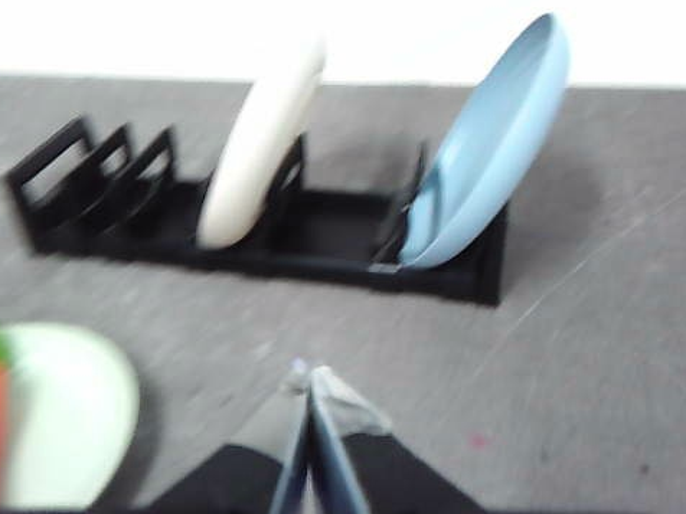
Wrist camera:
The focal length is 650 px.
distance from the spot at x=437, y=277 to the spot at x=206, y=166 (centimetres) = 30.0
range to the spot at x=337, y=363 (centimetres) = 44.2
sensor-to-spot at x=663, y=380 distance (centimetres) = 41.7
the spot at x=355, y=269–the spot at x=55, y=336 distance (centimetres) = 22.1
